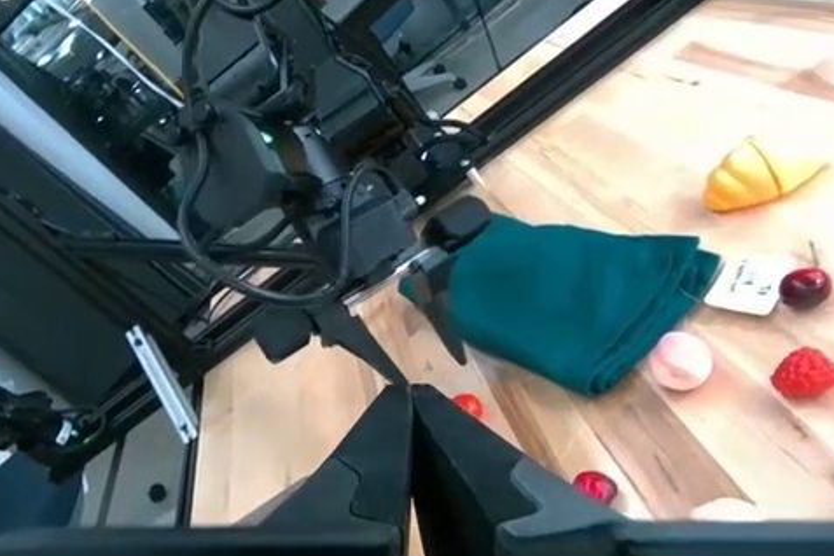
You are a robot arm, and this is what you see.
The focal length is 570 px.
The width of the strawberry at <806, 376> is 2.7 centimetres.
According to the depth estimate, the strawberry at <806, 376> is 28.1 centimetres from the camera.
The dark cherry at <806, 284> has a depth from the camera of 30.9 centimetres.
